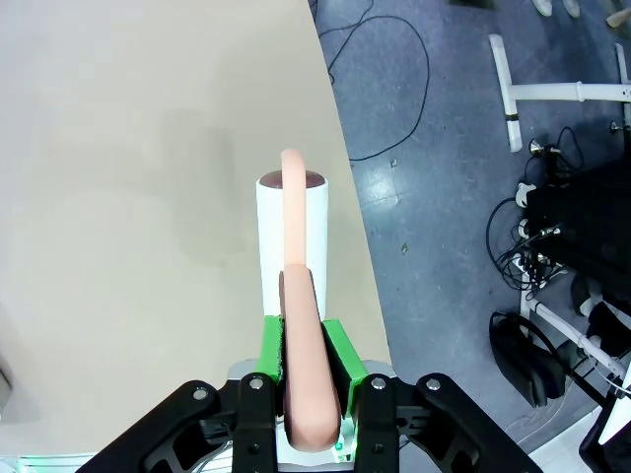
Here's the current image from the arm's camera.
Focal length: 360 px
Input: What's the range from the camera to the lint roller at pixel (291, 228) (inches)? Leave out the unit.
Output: 7.6
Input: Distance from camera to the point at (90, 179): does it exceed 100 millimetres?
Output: yes
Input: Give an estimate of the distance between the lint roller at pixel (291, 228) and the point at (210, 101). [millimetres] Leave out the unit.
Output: 173
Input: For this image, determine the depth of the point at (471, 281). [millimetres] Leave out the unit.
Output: 1386
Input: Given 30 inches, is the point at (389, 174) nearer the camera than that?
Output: no
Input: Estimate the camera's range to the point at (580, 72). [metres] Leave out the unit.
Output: 1.207
